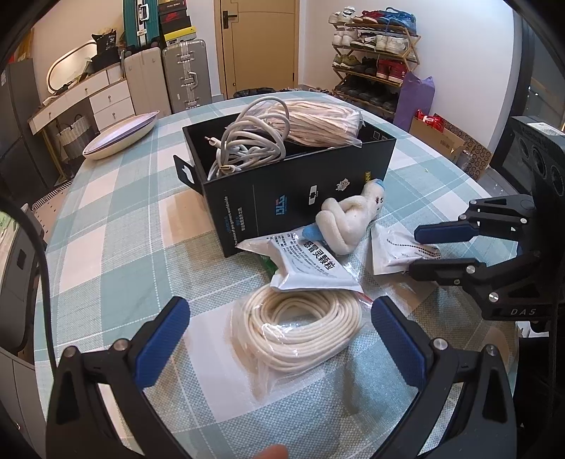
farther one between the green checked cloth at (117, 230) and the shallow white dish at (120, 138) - the shallow white dish
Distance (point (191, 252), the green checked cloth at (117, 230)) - 10.9 centimeters
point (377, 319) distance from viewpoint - 10.1 centimeters
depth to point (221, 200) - 13.1 centimeters
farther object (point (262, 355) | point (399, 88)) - point (399, 88)
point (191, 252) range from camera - 17.5 centimeters
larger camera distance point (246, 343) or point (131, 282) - point (131, 282)
